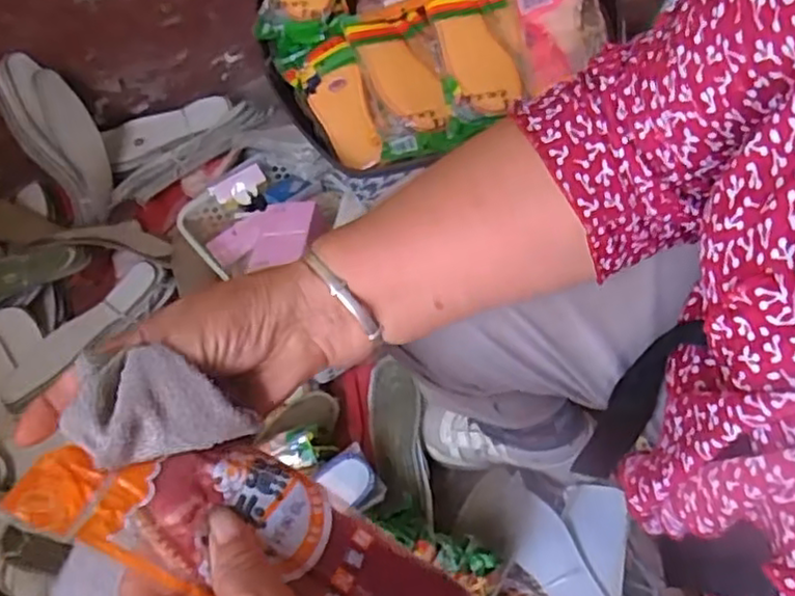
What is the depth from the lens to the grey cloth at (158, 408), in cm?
31.7
